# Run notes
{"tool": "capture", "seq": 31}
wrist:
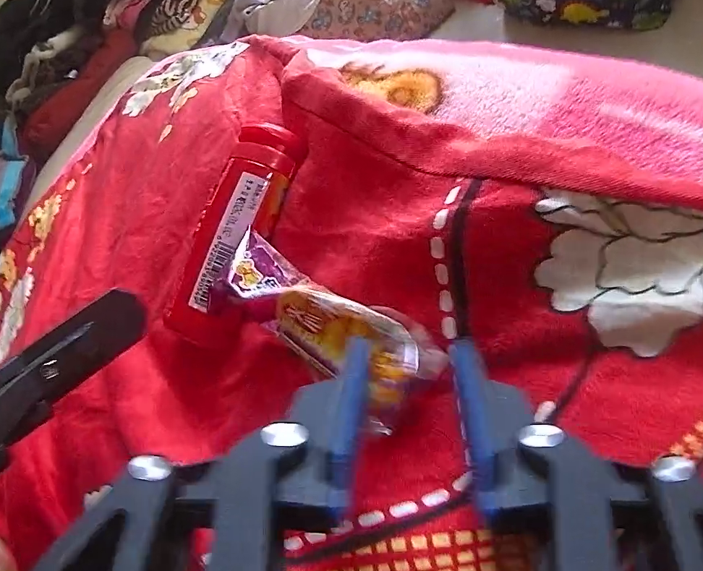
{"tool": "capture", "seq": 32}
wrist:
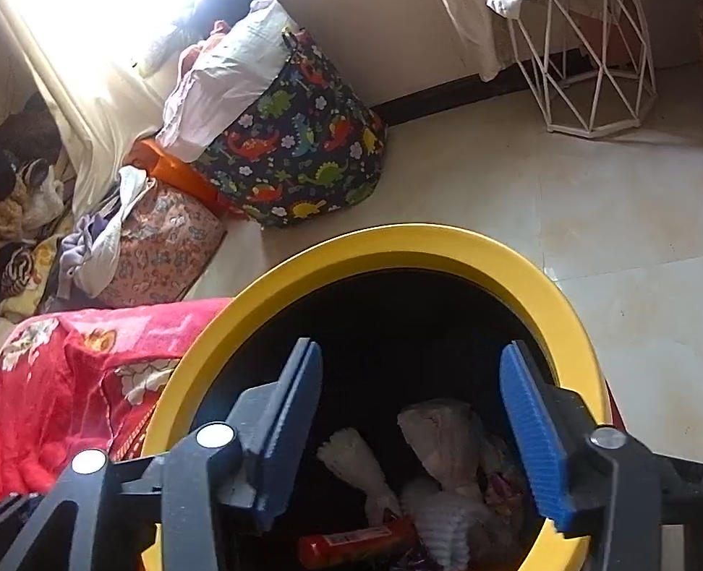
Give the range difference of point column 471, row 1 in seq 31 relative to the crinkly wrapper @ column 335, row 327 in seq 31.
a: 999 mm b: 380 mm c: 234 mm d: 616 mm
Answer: a
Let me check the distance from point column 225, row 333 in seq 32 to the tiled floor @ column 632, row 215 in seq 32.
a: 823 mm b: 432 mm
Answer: a
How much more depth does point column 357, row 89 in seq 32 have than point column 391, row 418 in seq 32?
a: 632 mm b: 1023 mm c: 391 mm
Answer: b
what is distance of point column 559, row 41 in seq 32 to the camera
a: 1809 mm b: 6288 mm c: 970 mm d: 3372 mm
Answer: c
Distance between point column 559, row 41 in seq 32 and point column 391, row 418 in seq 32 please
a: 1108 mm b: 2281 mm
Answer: a
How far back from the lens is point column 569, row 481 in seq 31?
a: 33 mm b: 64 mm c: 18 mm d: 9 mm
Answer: b
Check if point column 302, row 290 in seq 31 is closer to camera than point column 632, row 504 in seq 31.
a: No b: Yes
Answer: a
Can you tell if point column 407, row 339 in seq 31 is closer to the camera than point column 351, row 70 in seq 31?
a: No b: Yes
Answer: b
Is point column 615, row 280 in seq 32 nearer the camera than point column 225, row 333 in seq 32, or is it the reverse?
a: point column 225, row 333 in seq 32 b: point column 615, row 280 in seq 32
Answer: a
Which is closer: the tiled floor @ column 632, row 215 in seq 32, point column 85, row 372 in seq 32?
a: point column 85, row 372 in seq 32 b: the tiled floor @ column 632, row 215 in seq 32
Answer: a
